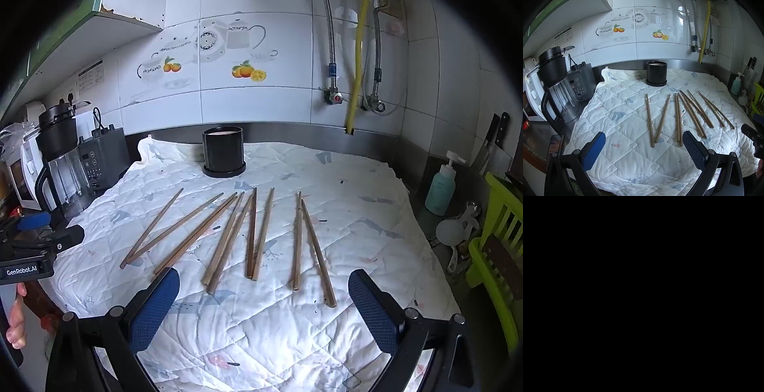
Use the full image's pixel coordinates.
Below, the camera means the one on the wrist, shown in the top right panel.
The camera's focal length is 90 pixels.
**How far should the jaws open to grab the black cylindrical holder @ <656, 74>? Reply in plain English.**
The black cylindrical holder @ <656, 74> is approximately 10.1 cm in width.

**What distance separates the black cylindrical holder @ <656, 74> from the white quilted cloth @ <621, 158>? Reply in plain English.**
As the crow flies, the black cylindrical holder @ <656, 74> to the white quilted cloth @ <621, 158> is 38.4 cm.

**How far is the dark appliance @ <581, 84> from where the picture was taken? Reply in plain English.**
The distance between the camera and the dark appliance @ <581, 84> comes out to 34.6 cm.

